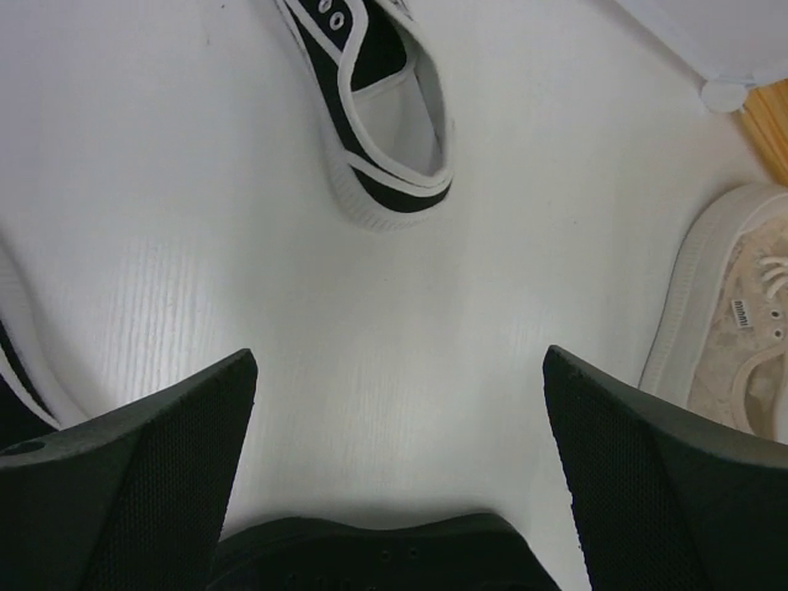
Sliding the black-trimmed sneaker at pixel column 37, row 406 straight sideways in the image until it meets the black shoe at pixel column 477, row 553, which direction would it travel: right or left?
right
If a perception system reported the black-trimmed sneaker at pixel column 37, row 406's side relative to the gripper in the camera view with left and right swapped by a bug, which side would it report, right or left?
right
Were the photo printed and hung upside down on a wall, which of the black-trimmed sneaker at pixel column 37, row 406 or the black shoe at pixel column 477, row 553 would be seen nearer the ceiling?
the black shoe
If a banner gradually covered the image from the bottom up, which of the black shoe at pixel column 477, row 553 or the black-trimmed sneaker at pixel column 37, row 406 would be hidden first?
the black shoe
